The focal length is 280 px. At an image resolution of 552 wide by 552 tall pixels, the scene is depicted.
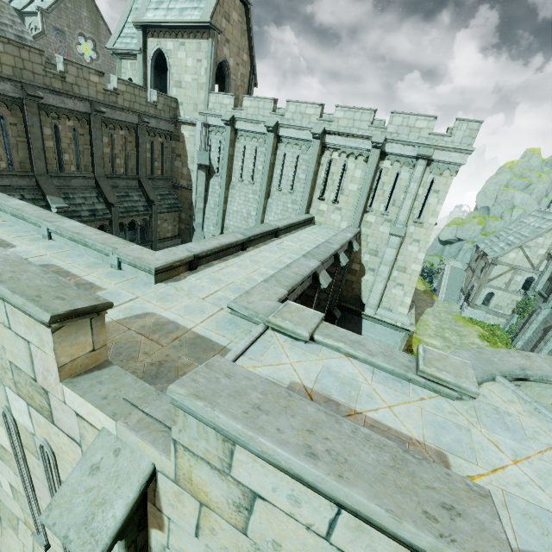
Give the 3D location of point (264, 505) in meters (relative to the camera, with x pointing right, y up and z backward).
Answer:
(-0.09, -1.78, -2.14)

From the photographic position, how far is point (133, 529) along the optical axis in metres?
2.93

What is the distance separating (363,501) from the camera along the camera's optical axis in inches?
65.8

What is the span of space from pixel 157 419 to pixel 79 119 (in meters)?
19.2

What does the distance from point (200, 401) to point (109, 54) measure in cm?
6350

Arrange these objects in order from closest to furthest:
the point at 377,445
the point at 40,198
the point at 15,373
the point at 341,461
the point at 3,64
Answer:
the point at 341,461
the point at 377,445
the point at 15,373
the point at 3,64
the point at 40,198

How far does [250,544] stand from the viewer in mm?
2381

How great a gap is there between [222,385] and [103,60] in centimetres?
6248

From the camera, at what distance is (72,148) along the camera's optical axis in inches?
623

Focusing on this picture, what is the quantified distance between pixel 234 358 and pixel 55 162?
17419mm

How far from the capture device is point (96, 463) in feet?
9.07

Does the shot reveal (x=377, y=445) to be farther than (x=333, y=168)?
No

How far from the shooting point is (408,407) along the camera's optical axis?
4.57 metres

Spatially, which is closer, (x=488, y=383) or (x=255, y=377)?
(x=255, y=377)

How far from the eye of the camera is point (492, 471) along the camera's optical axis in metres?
3.76

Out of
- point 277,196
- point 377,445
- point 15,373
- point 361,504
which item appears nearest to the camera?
point 361,504

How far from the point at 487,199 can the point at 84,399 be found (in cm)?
5612

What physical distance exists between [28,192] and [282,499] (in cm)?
1891

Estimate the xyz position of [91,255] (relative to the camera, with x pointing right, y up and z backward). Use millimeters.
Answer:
(-5603, 617, -8398)

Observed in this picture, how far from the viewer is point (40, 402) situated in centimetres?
353

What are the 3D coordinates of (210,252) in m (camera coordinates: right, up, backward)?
(-2.21, 0.79, -9.25)

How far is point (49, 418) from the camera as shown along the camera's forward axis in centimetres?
356

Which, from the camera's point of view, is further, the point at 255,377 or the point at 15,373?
the point at 15,373
